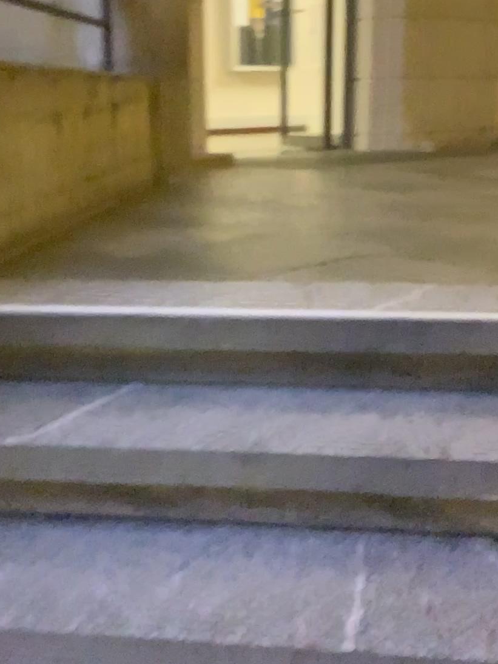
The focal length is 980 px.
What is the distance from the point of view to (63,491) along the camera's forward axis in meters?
1.72

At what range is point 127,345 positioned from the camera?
6.38 ft

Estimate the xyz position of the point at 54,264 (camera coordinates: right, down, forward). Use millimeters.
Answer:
(-509, -178, 2542)

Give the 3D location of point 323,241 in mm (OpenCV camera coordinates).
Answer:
(209, -256, 2753)

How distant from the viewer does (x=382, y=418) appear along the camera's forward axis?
1.76 metres

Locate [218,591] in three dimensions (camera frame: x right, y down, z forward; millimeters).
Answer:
(-46, 388, 1470)

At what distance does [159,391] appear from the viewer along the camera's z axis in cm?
190

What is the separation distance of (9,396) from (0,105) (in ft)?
3.41

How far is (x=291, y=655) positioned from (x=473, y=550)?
0.38 metres

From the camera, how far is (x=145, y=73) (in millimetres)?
4355

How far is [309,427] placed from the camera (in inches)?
68.0

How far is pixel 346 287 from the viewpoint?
6.87 ft

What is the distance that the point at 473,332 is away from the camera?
6.16ft

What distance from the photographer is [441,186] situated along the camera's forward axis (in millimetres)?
4080
